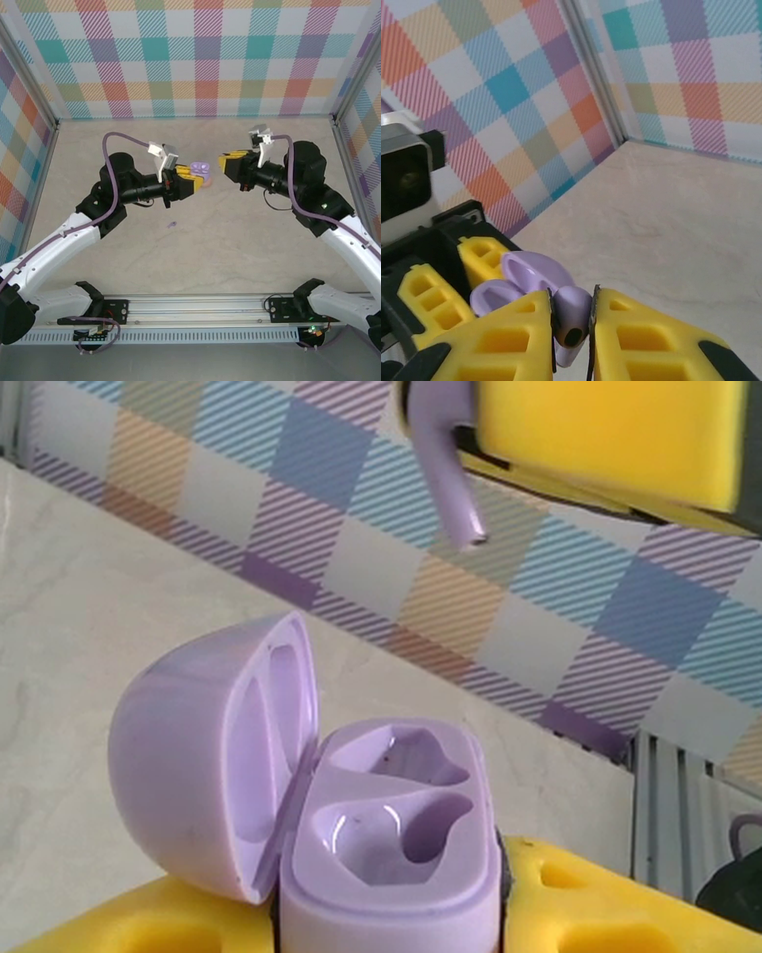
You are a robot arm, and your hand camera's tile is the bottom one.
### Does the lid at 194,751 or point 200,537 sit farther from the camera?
It would be point 200,537.

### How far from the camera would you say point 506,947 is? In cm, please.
It's about 6.7 centimeters away.

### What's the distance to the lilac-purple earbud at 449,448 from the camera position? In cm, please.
Looks like 11.1 centimeters.

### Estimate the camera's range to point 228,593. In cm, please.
Looks like 71.1 centimeters.

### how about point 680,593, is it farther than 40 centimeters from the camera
yes

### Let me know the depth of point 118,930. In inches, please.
Around 2.8 inches.

